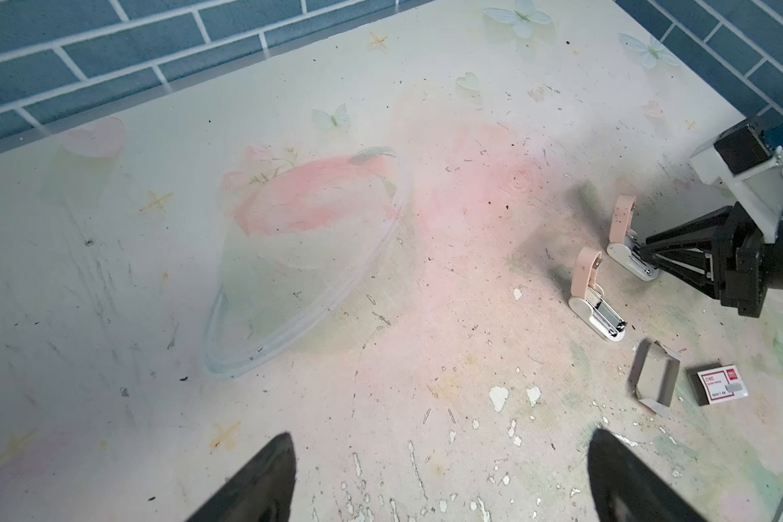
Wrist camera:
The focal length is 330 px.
Operator: If the red-and-white box at (721, 382) gets towed away from the middle of the image, which side goes first, right or left?
Robot: Right
Operator: With pixel columns counted from the left edge, is the centre column minus the red-and-white box at (721, 382)'s column positive or negative?
Robot: Negative
